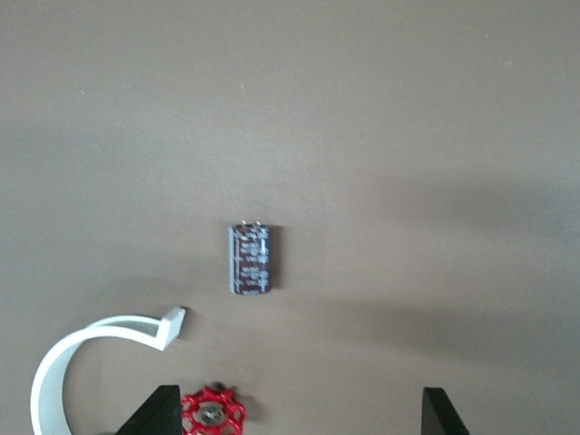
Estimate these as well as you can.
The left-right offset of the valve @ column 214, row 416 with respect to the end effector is 0.07 meters left.
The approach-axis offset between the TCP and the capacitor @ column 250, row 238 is 0.11 meters.
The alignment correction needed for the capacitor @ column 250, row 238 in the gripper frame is 0.04 meters left and 0.06 meters up.
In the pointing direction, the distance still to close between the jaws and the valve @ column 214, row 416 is 0.12 meters.
